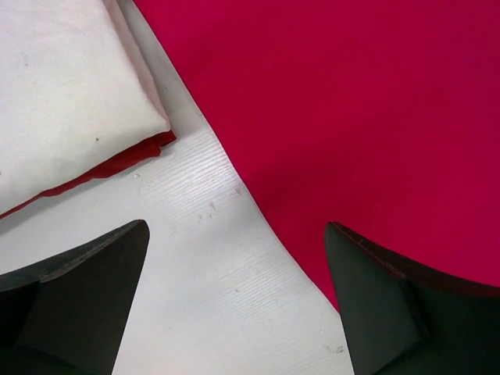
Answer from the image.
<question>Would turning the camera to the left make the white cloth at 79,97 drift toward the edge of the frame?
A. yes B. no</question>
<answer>B</answer>
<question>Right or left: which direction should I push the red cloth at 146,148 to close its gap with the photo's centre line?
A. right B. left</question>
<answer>A</answer>
